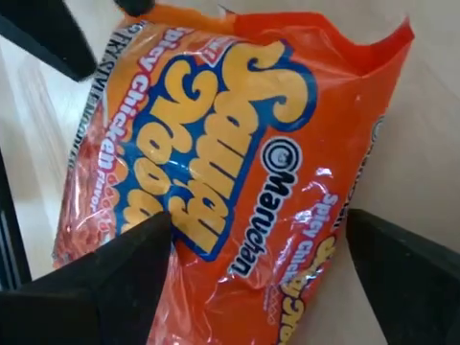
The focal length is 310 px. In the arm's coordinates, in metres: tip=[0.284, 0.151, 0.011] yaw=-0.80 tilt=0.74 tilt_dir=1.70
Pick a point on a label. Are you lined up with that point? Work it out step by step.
Label: pixel (232, 144)
Going straight down, the gripper lands at: (260, 223)
Error right in the picture ~ 0.003 m
Error up in the picture ~ 0.025 m
Picture right, in the arm's axes = (cos(yaw), sin(yaw)) = (cos(-0.80), sin(-0.80)) = (0.697, -0.717)
Picture up, in the arm's axes = (-sin(yaw), cos(yaw)) = (0.717, 0.697)
Move = error right * picture right + error up * picture up = 0.003 * (0.697, -0.717) + 0.025 * (0.717, 0.697) = (0.020, 0.015) m
New position = tip + move = (0.284, 0.151) + (0.020, 0.015) = (0.304, 0.166) m
Length of the move = sqrt(0.020**2 + 0.015**2) = 0.025 m
Lined up (within 0.02 m)? 0.025 >= 0.02, so no
